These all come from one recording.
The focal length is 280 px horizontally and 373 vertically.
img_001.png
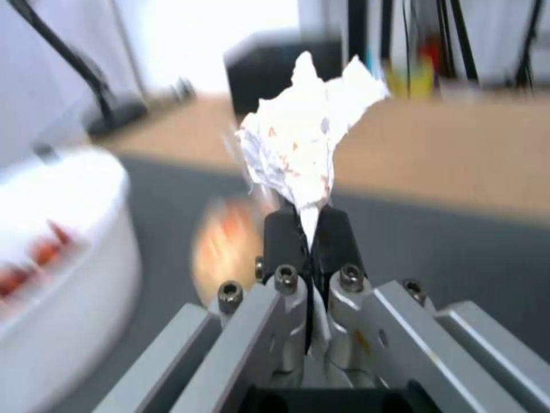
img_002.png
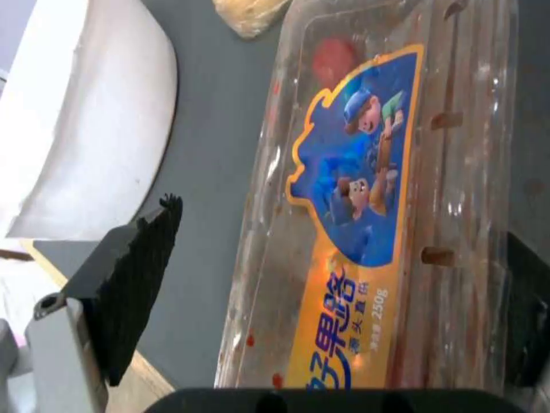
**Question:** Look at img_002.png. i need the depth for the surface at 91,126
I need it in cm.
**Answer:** 20.6 cm

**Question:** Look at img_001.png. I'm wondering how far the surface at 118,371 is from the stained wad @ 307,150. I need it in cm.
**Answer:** 21.7 cm

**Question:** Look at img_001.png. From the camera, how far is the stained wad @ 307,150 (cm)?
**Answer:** 11.4 cm

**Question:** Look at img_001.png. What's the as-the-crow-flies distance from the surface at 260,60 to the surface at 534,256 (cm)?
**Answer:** 42.1 cm

